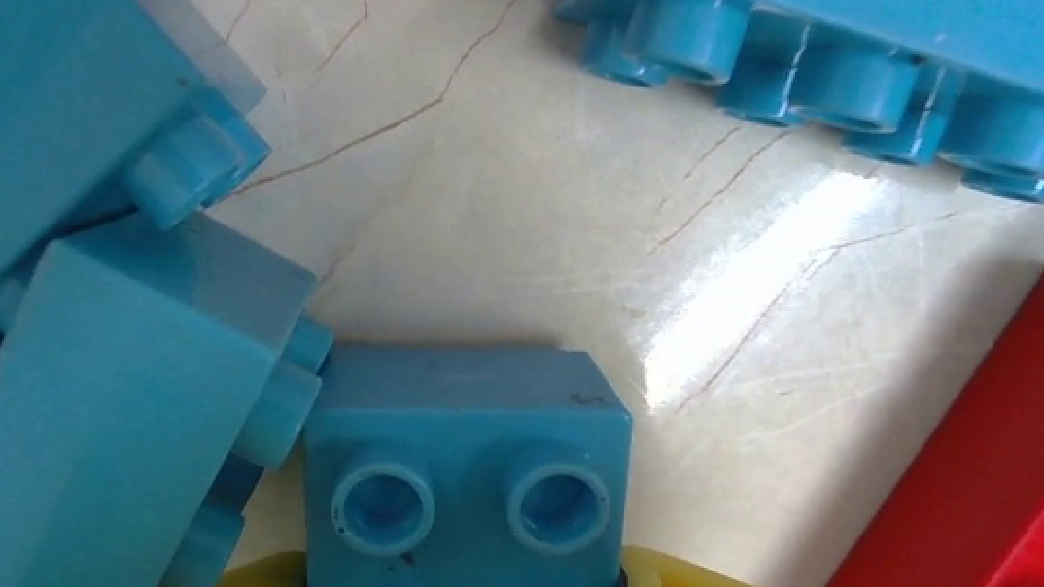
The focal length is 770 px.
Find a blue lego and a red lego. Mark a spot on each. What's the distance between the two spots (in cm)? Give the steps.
Blue lego: at (467, 469), depth ≈ 7.4 cm
Red lego: at (967, 564), depth ≈ 9.0 cm
Gap across the image ≈ 6.2 cm
Depth gap = 9.0 - 7.4 = 1.6 cm
Straight-line distance = sqrt(gap across the image^2 + depth gap^2) = sqrt(6.2^2 + 1.6^2) = 6.4 cm
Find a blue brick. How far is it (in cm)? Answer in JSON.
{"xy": [90, 496], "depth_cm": 6.0}
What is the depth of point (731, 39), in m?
0.061
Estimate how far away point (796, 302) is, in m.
0.097
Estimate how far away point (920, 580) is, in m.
0.094
